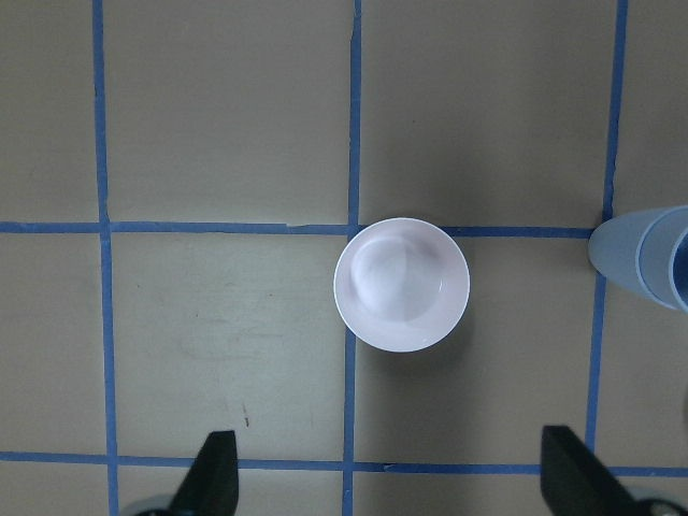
* **distance from the point at <612, 201> to the point at <390, 120> (centimeters):** 22
* **real distance the point at <441, 434> to the point at <401, 133> (centimeters):** 30
* **the point at <401, 133> camera distance (centimeters):** 47
* **lens-to-point at <102, 460> distance (centimeters):** 51
* **the point at <441, 434> depth (from camera) (centimeters):** 50
* **distance from camera to the point at <612, 201> (centimeters):** 47
* **the point at <374, 383> depth (centimeters):** 49
